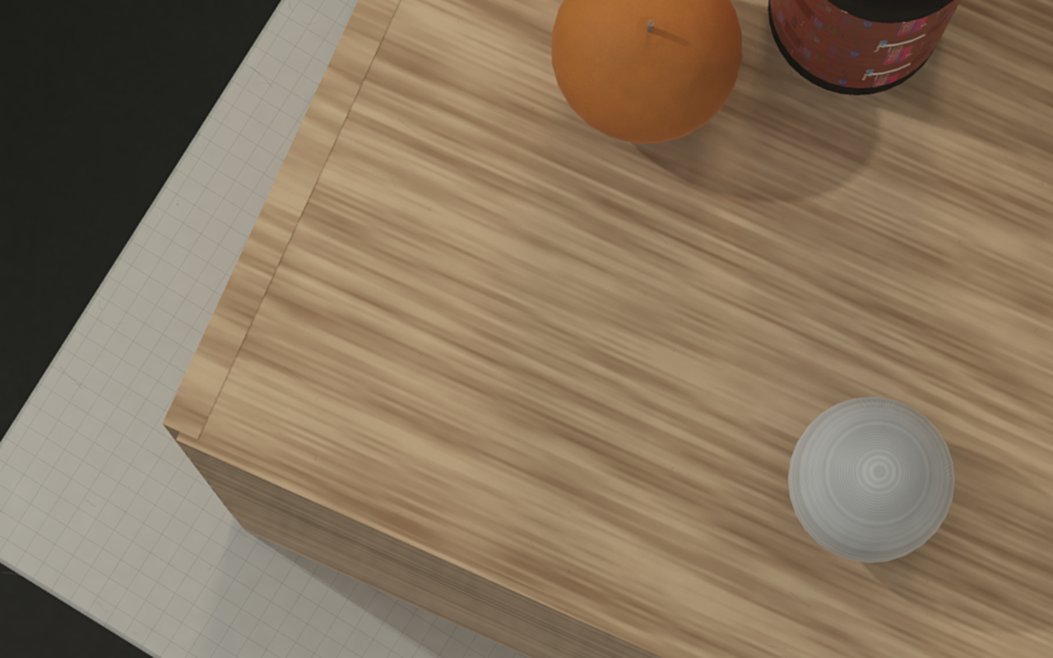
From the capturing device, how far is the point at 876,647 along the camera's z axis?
149.5 centimetres

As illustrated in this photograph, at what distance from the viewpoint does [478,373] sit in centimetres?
150.8

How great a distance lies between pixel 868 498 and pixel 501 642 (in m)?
0.467

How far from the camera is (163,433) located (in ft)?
6.276

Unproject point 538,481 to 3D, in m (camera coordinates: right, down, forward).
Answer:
(0.005, 0.058, 1.503)

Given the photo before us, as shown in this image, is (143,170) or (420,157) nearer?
(420,157)

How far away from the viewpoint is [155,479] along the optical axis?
191.0 cm

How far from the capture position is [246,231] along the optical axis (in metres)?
1.927

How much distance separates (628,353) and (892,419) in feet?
0.375

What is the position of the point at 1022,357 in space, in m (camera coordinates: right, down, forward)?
(0.191, 0.011, 1.510)

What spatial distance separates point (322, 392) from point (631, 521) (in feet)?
0.422

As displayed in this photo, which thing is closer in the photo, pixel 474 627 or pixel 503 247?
pixel 503 247

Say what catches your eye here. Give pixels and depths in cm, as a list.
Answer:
- ball (871, 479): 144.1 cm

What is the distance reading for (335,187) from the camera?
151.8 cm

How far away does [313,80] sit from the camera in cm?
193.7

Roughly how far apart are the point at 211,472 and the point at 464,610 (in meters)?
0.200

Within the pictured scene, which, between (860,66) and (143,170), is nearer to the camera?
(860,66)

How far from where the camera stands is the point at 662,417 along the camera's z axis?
4.942 ft
